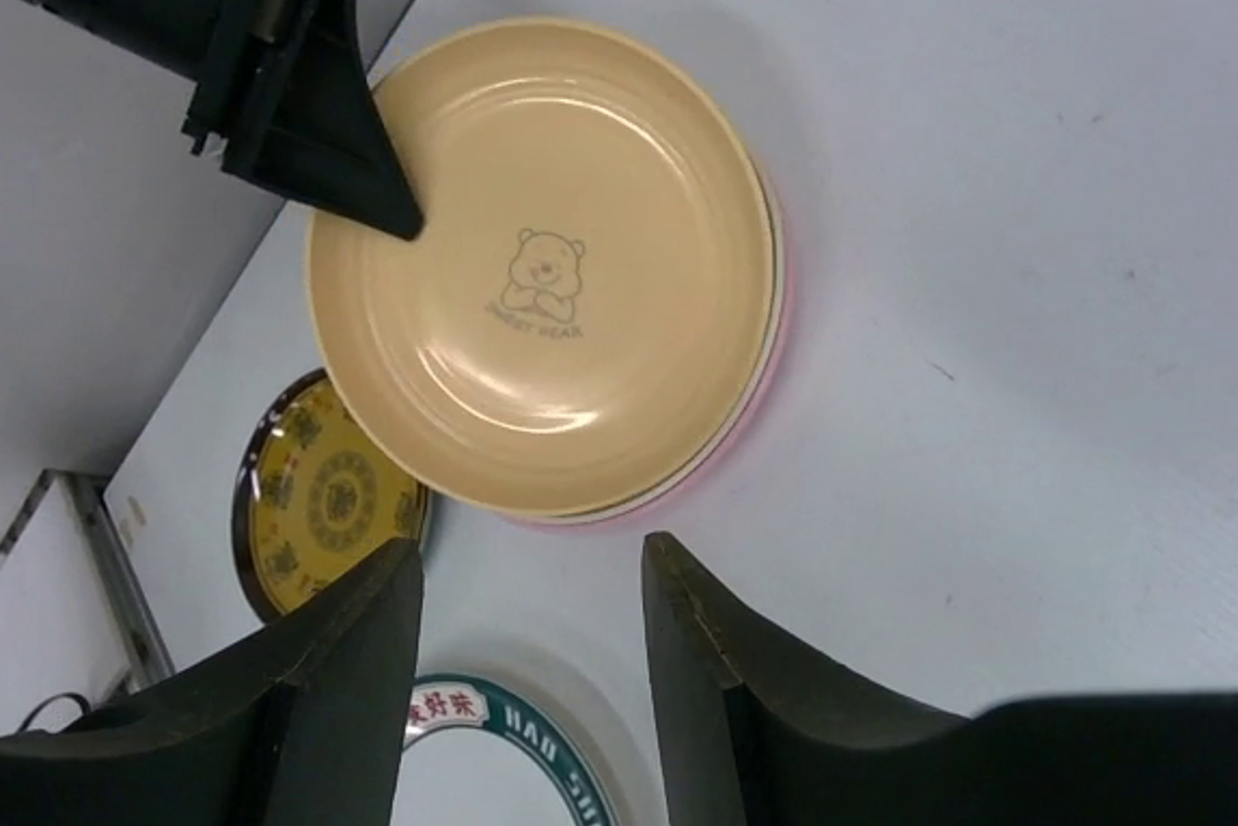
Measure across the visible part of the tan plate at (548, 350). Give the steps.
Actual size ~ 19.5 cm
Edges: (438, 489), (653, 54)
Apparent size = sqrt((653 - 438)**2 + (489 - 54)**2) = 485 px
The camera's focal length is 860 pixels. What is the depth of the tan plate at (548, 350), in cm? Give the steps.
Distance = focal length * actual size / apparent size = 860 * 19.5 / 485 = 34.6 cm
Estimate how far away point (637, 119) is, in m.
0.341
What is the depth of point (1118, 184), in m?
0.284
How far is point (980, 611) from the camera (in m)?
0.287
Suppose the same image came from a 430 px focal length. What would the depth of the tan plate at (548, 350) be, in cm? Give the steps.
Distance = focal length * actual size / apparent size = 430 * 19.5 / 485 = 17.3 cm
